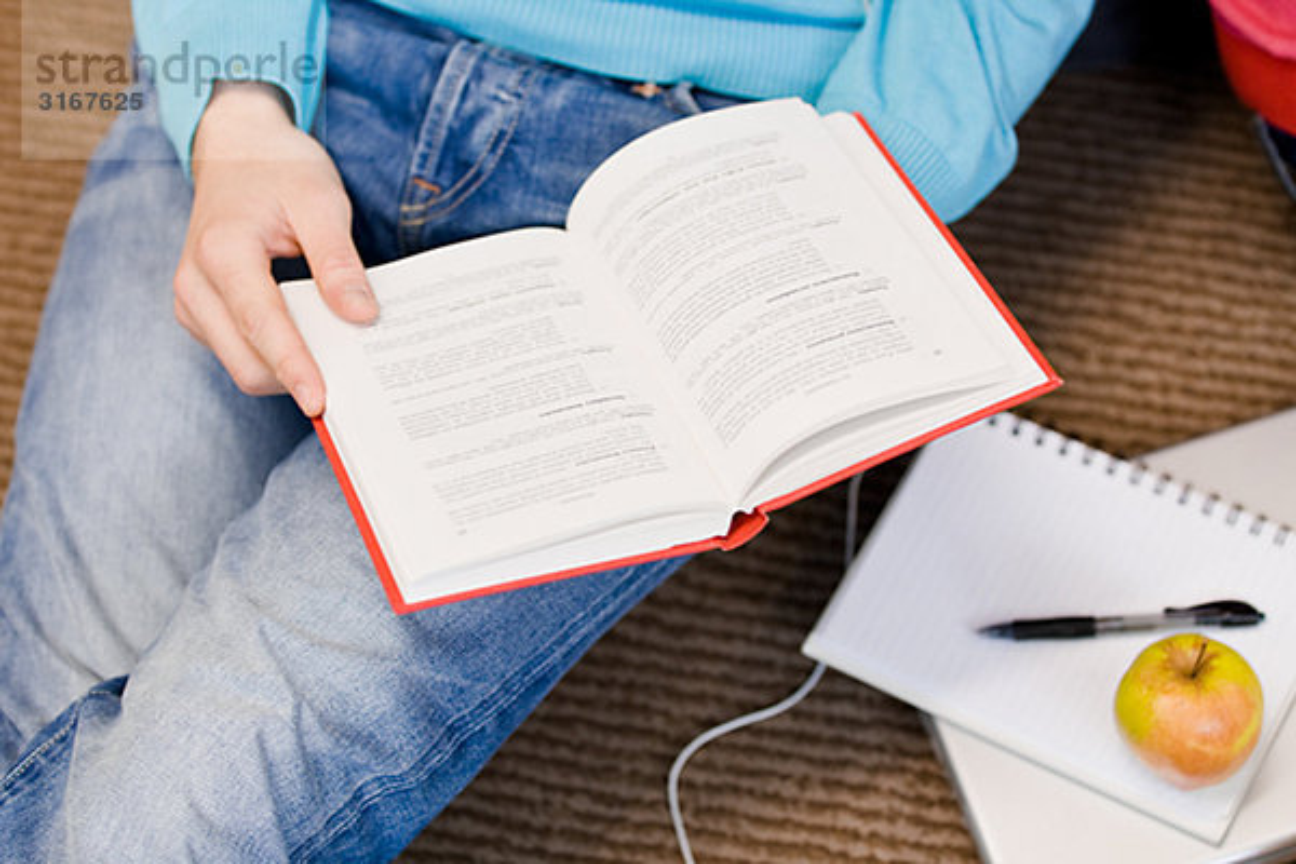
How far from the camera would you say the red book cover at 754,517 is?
Approximately 78.3 cm.
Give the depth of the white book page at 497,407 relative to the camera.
Approximately 78.2 cm.
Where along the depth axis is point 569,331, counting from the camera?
Approximately 81.2 cm.
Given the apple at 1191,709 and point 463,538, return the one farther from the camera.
The apple at 1191,709.
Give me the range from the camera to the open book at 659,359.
Approximately 80.3 cm.
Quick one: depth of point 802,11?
Approximately 92.2 cm.
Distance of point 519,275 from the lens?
Approximately 83.0 cm.
